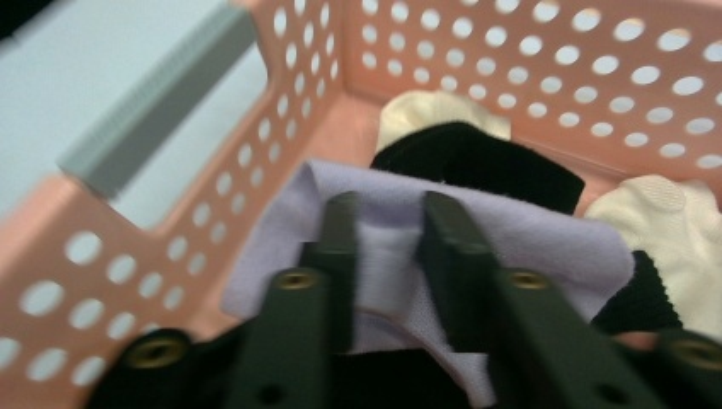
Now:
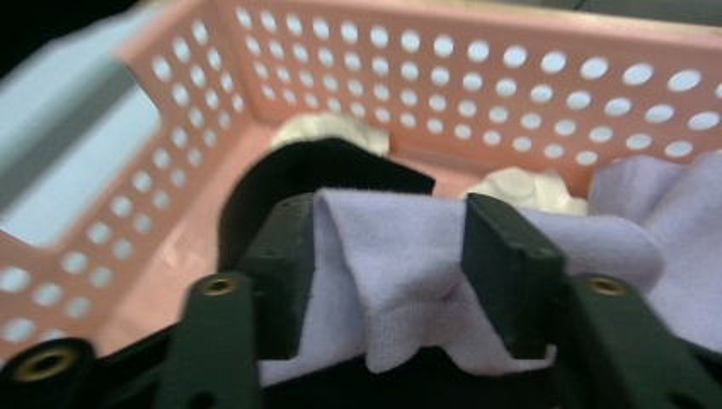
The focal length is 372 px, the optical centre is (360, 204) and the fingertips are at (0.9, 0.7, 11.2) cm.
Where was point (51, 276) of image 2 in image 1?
[155, 265]
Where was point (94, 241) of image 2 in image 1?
[196, 224]
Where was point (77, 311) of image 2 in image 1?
[173, 300]
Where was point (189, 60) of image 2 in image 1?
[304, 14]
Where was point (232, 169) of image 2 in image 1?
[322, 145]
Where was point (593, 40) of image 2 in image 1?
out of view
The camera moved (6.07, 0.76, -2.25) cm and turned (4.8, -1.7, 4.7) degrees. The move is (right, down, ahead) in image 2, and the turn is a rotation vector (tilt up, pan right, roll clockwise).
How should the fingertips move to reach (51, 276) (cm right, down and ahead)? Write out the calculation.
Same point in image 1: (155, 265)
Lens distortion: small
With the camera's turn undone = (155, 265) rotated by (-4.8, 1.7, -4.7) degrees = (172, 313)
Shift in x = 172 - 51 = 121 px
Pixels from centre = 172 - 360 = -188 px
Depth = (focal length * move right - pixels from centre * move ahead) / shift = (372 * 6.07 - (-188) * (-2.25)) / 121 = (2258.04 - 423) / 121 = 1835.04 / 121 = 15.2 cm
Right of the camera ≈ -12.8 cm
Down from the camera ≈ 3.0 cm
From the fingertips = (right, down, depth) - fingertips = (-12.8, 3.0, 15.2) - (0.9, 0.7, 11.2) = (-13.7, 2.3, 4.0) cm
Would the fingertips close on that exact spot? no
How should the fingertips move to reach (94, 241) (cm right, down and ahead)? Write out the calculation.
Same point in image 1: (196, 224)
Lens distortion: small
With the camera's turn undone = (196, 224) rotated by (-4.8, 1.7, -4.7) degrees = (211, 268)
Shift in x = 211 - 94 = 117 px
Pixels from centre = 211 - 360 = -149 px
Depth = (focal length * move right - pixels from centre * move ahead) / shift = (372 * 6.07 - (-149) * (-2.25)) / 117 = (2258.04 - 335.25) / 117 = 1922.79 / 117 = 16.4 cm
Right of the camera ≈ -11.9 cm
Down from the camera ≈ 1.7 cm
From the fingertips = (right, down, depth) - fingertips = (-11.9, 1.7, 16.4) - (0.9, 0.7, 11.2) = (-12.8, 1.0, 5.2) cm
Would the fingertips close on that exact spot? no
